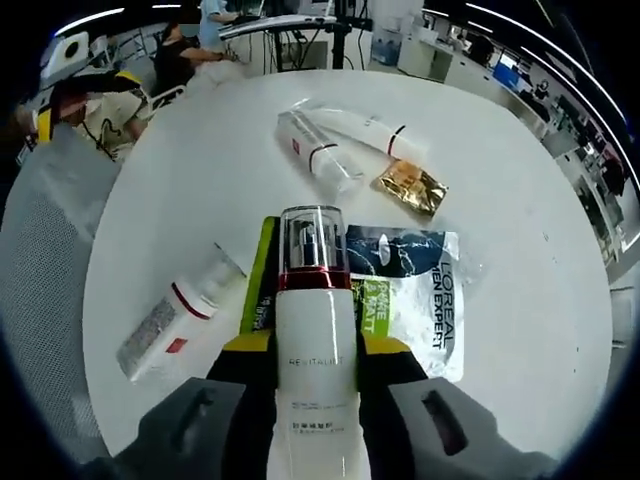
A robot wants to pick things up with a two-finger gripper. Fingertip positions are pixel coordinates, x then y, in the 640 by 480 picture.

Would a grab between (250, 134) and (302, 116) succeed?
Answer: No

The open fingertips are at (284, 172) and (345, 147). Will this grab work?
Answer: Yes

